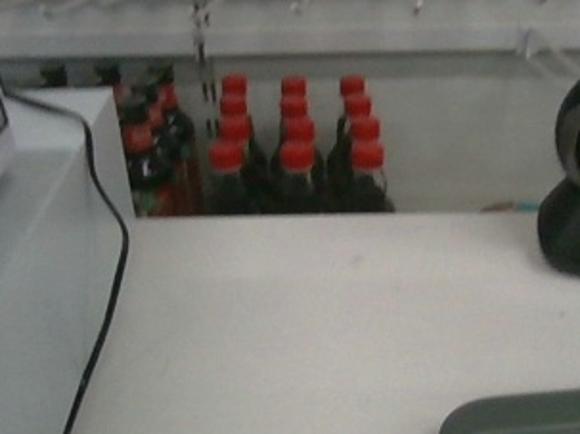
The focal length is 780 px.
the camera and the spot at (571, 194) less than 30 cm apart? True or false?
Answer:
false
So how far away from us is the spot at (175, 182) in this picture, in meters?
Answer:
0.898 m
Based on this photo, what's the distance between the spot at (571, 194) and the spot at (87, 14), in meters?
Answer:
0.636 m
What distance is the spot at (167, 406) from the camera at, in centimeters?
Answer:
39.9 cm
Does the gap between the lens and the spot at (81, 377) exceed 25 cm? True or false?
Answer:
true
